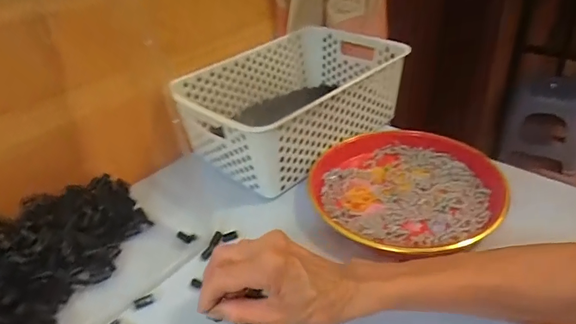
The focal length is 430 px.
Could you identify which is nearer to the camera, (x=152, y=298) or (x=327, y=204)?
(x=152, y=298)

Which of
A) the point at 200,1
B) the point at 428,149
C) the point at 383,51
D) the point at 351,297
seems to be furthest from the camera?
the point at 200,1

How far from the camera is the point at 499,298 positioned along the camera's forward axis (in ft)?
1.096

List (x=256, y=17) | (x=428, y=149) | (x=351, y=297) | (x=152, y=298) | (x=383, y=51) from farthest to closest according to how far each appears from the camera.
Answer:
(x=256, y=17)
(x=383, y=51)
(x=428, y=149)
(x=152, y=298)
(x=351, y=297)

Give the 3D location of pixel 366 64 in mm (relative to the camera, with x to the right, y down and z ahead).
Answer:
(125, -156, 683)

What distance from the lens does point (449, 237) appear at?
17.62 inches

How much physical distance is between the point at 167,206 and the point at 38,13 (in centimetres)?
25.6

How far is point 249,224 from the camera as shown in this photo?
0.496m

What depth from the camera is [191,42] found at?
1.068m

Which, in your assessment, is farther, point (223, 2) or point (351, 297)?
point (223, 2)

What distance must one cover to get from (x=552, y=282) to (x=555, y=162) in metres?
1.622

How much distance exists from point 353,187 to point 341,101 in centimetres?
11.1

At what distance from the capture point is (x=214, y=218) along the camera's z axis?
1.666 ft

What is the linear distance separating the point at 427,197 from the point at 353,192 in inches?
3.39

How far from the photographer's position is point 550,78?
1.583 meters

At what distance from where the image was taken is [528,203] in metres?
0.519

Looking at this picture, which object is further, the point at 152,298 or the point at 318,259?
the point at 152,298

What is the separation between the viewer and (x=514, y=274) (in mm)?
332

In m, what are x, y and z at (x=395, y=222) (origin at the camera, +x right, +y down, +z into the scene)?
(0.119, 0.067, 0.474)

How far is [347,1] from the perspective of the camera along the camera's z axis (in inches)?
25.73

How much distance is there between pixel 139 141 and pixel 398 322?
38.2cm

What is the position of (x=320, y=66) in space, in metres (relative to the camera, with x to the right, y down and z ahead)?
(0.058, -0.168, 0.750)

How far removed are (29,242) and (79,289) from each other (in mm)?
74
